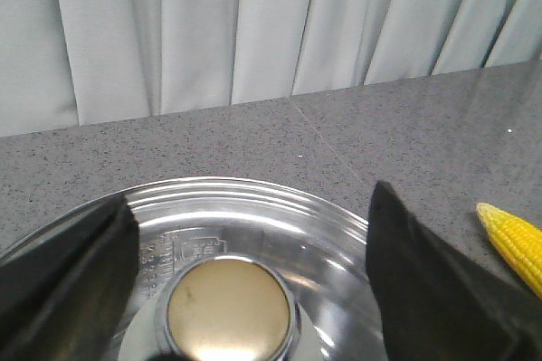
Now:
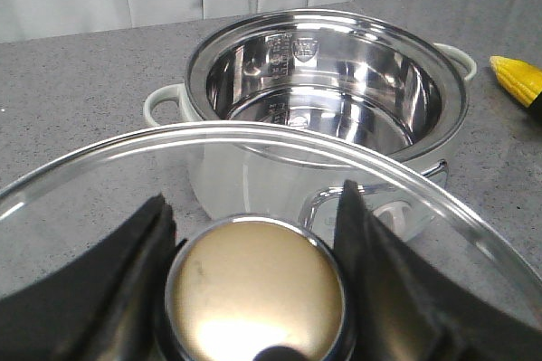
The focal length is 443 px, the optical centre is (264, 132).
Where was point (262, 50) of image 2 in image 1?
hidden
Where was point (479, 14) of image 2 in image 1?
[445, 120]
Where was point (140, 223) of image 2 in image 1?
on the gripper
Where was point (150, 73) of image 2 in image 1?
out of view
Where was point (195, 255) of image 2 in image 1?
moved
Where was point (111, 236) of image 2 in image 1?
on the gripper
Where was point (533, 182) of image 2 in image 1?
out of view
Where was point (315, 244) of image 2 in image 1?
moved
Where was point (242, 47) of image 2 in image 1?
hidden
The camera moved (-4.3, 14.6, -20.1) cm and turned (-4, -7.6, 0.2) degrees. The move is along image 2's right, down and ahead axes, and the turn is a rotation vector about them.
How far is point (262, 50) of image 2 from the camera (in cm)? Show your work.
Same point in image 1: hidden, so can't triangulate
Depth by eye ~ 45.5 cm
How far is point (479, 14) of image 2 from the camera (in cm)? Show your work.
Same point in image 1: (445, 120)
Lens distortion: small
Corrected for the turn = (445, 120) rotated by (4, 7.6, -0.2) degrees = (519, 86)
Shift in y = 86 - 14 = 72 px
Pixels from centre = 86 - 132 = -46 px
Depth = (focal length * move down - pixels from centre * move ahead) / shift = (443 * 14.6 - (-46) * (-20.1)) / 72 = (6467.8 - 924.6) / 72 = 5543.2 / 72 = 77.0 cm
